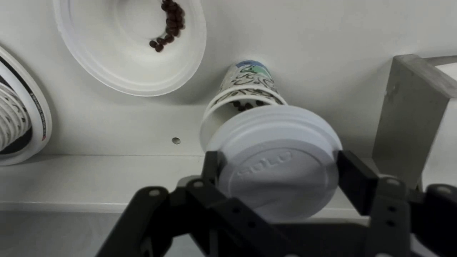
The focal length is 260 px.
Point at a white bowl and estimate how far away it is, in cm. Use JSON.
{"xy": [132, 71], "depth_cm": 31.8}
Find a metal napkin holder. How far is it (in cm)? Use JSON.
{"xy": [410, 118], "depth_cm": 28.8}
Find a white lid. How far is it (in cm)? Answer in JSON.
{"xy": [278, 171], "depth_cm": 14.5}
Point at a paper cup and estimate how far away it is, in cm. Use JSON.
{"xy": [246, 77], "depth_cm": 25.9}
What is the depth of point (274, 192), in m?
0.151
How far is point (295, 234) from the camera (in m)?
0.090
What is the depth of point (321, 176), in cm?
14.9
